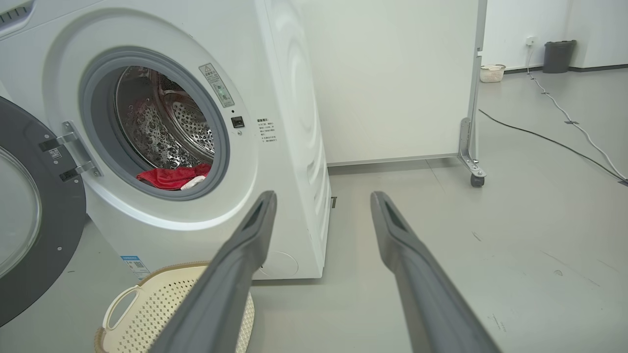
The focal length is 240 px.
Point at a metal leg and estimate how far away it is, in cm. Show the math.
Position in the image: (469, 162)
Edge pixels: (460, 125), (477, 186)
Apparent span = √((477 − 460)² + (186 − 125)²) = 63 px
Actual span ≈ 26.4 cm
Distance from the camera = focal length × actual span / apparent span = 240 × 26.4 / 63 = 100.6 cm
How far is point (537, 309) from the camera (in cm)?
50.3
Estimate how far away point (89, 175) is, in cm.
57.1
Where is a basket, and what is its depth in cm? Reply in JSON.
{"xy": [162, 289], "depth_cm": 62.3}
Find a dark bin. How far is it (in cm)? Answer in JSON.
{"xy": [559, 49], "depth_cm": 224.5}
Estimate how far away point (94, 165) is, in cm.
55.8
